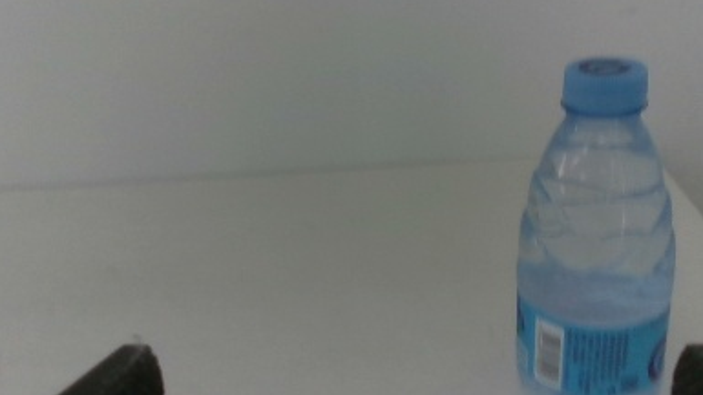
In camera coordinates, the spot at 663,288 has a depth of 13 inches.
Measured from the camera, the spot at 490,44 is 24 inches away.
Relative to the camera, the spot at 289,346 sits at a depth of 17 inches.
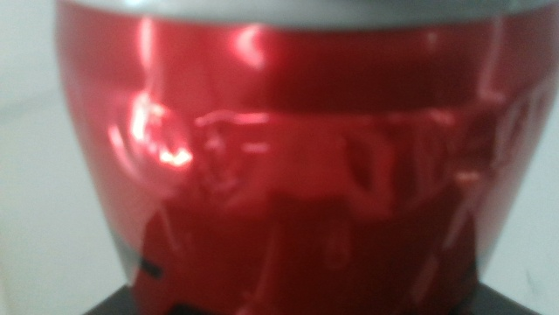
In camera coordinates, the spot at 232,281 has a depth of 6 inches.
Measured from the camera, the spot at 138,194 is 15 inches away.
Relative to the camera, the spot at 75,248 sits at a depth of 14 inches.
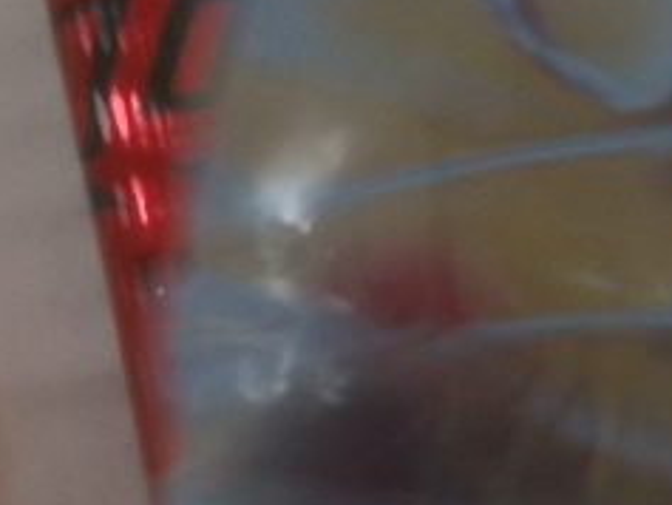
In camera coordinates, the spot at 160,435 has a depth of 9 inches.
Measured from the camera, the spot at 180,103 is 8 inches away.
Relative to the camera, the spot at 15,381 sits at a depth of 9 inches.
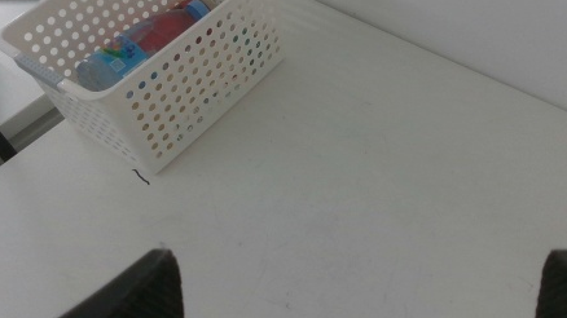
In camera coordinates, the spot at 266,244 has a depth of 23 inches.
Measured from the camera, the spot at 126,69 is 25 inches away.
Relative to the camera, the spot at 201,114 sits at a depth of 26 inches.
